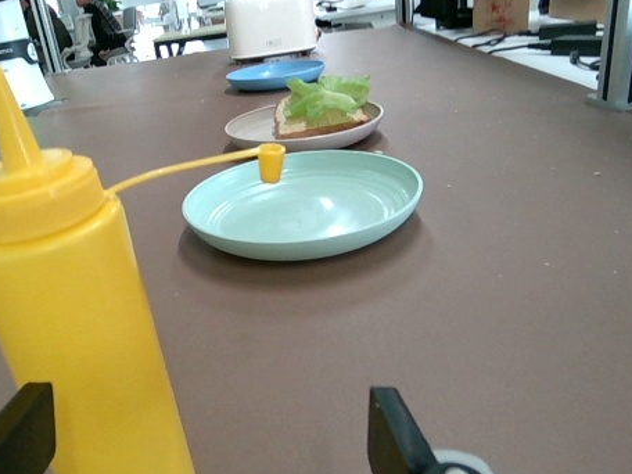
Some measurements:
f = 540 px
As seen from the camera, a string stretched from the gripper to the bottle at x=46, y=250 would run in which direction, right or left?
left

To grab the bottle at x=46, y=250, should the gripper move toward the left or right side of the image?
left

